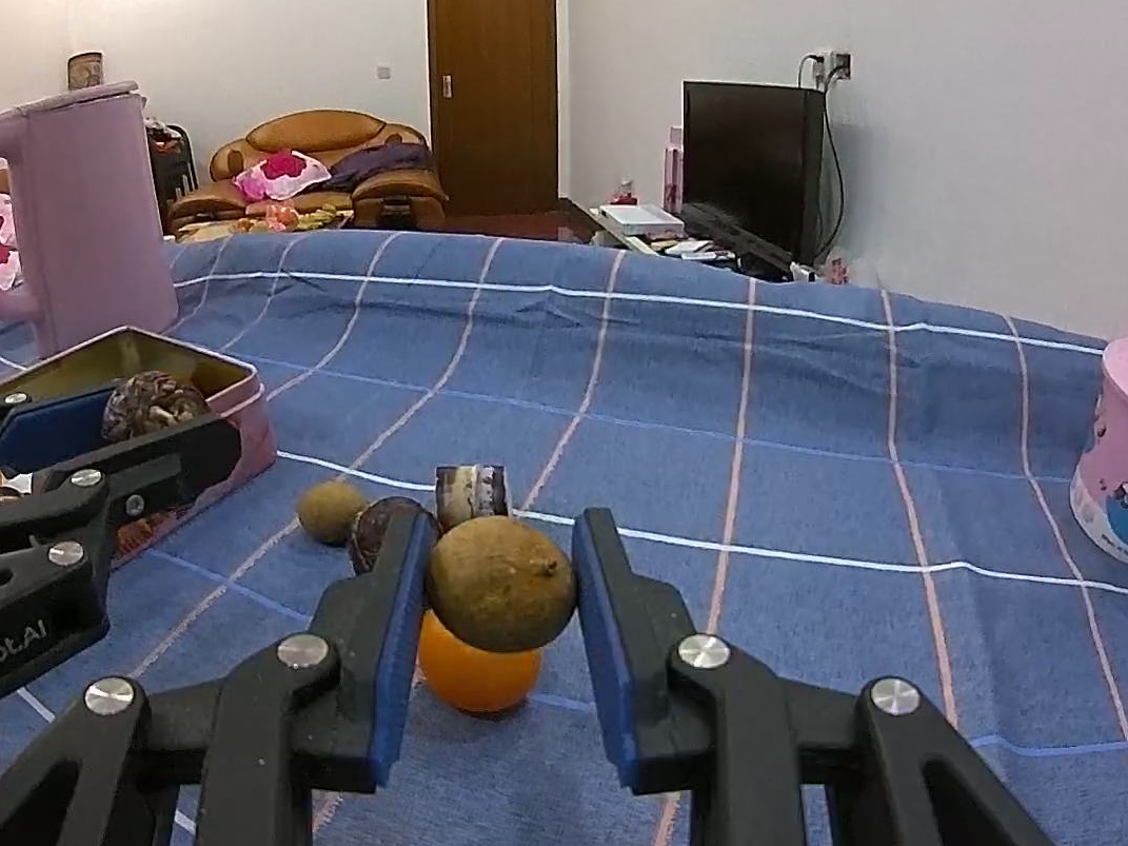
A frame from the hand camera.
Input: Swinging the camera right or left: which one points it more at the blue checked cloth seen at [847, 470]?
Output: right
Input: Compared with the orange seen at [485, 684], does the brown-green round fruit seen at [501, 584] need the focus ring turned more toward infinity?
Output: no
